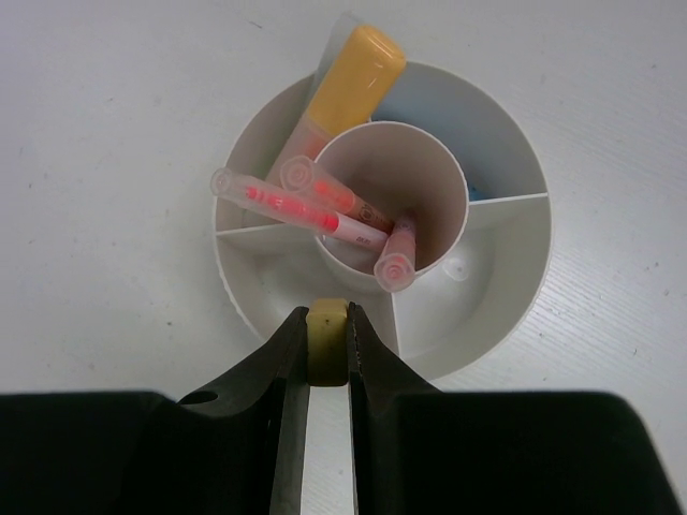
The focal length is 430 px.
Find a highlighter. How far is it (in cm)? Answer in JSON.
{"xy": [368, 64], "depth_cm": 15.3}
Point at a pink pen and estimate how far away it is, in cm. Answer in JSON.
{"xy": [251, 193], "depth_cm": 11.4}
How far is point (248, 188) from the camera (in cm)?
11.3
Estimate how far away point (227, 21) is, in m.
0.295
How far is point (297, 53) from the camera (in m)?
0.291
